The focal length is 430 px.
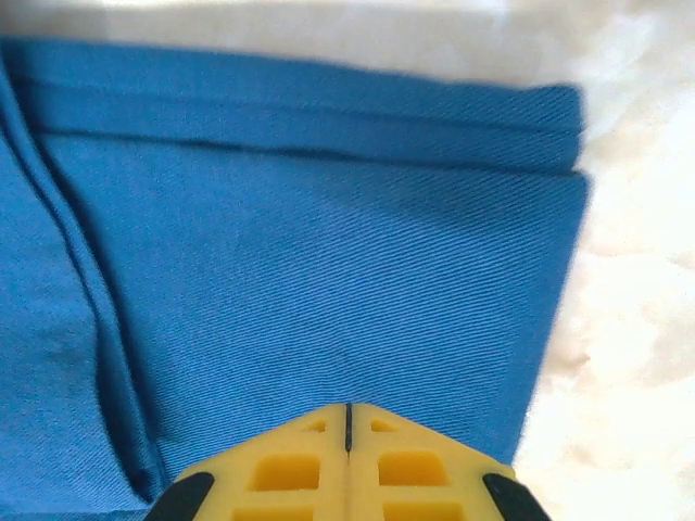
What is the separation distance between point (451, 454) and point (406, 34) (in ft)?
0.428

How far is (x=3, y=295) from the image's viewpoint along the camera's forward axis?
0.172 metres

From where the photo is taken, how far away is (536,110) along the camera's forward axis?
0.140 metres

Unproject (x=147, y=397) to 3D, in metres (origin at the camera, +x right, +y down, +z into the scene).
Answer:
(-0.087, 0.058, 0.184)

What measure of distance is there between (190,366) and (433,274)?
0.106 metres

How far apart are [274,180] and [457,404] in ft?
0.370

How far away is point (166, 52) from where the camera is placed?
0.145 meters

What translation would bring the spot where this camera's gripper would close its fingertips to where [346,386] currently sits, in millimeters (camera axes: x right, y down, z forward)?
(-1, 14, 79)

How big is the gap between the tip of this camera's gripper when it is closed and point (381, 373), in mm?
78

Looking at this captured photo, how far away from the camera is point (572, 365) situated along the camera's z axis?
0.174 m

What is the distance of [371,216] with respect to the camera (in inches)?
5.92

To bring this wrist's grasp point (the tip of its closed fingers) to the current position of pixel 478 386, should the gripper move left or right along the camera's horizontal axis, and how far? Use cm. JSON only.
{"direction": "right", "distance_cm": 5.1}

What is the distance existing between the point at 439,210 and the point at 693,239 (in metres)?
0.095

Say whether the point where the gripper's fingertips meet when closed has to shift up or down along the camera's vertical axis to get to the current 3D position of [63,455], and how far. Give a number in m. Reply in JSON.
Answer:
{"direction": "down", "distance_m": 0.043}

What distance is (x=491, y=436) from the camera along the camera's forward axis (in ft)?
0.578

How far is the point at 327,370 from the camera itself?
0.171 meters

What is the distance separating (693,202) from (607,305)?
0.152 ft

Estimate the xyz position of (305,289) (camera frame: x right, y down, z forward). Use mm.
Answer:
(-16, 9, 162)

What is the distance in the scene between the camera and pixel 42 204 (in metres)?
0.159

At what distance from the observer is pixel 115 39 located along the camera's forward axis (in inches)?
5.94

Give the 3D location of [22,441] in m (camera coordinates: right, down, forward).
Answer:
(-0.134, 0.072, 0.174)

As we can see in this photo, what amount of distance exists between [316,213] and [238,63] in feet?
0.186
